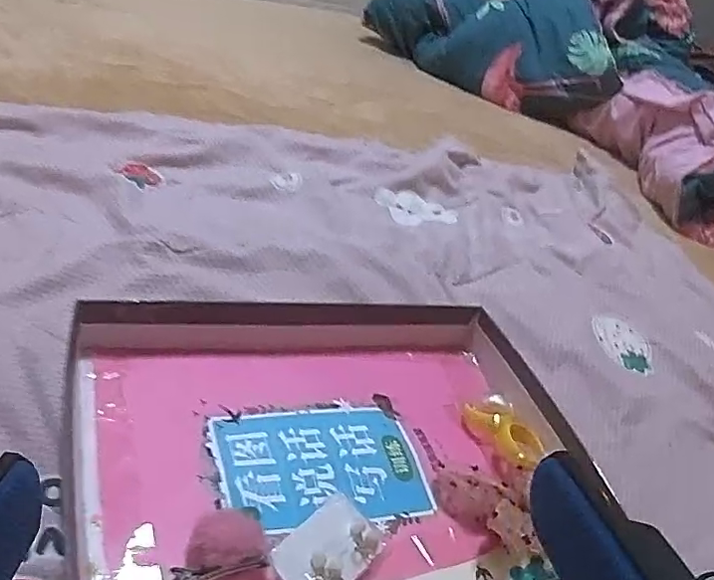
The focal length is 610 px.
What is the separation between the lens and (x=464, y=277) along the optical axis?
559mm

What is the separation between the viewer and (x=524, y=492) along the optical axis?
1.139 feet

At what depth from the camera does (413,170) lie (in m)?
0.690

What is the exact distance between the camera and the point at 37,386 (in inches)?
12.44

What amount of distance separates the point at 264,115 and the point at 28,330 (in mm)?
540

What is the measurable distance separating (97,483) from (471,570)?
0.211m

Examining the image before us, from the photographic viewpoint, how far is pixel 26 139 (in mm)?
545

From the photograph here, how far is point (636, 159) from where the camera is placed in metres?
1.114

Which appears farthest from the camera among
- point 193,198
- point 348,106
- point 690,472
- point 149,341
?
point 348,106

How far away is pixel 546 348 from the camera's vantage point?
49.5 cm

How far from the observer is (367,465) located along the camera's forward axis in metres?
0.356

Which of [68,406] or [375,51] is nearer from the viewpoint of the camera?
[68,406]

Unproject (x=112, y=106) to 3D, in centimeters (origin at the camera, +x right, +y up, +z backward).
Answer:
(-30.8, 23.7, -71.5)

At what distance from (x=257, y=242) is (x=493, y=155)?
54.0cm

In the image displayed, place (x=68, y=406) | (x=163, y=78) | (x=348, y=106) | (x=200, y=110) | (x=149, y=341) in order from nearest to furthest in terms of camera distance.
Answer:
(x=68, y=406) → (x=149, y=341) → (x=200, y=110) → (x=163, y=78) → (x=348, y=106)

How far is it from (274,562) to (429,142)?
28.71 inches

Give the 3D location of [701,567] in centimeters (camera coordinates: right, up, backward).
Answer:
(24.5, -18.8, -34.5)

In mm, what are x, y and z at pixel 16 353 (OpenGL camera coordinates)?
(-203, -39, -327)

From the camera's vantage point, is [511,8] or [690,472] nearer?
[690,472]

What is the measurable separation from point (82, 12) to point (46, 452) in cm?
114.8

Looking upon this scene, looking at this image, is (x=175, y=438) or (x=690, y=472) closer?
(x=175, y=438)

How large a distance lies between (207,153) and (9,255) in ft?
0.857

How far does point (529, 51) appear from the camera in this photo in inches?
46.86
